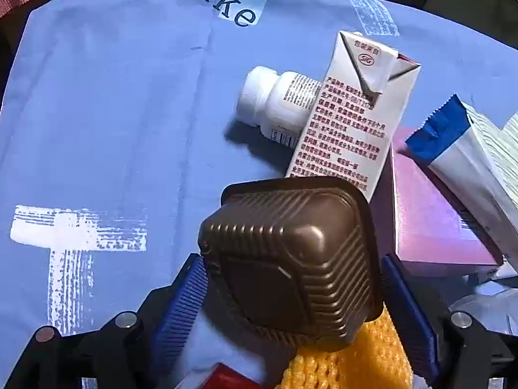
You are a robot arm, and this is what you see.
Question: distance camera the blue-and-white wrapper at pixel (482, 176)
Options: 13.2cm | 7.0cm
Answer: 13.2cm

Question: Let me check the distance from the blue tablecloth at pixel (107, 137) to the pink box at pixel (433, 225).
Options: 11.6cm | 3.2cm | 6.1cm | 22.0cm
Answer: 22.0cm

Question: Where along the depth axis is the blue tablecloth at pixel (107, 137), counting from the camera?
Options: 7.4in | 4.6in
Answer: 7.4in

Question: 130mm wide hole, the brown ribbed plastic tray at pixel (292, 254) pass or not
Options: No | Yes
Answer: Yes

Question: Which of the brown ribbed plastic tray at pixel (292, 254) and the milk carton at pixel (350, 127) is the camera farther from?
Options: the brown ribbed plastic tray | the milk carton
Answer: the milk carton

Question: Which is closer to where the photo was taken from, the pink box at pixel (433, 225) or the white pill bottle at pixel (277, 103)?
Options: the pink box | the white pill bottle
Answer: the pink box

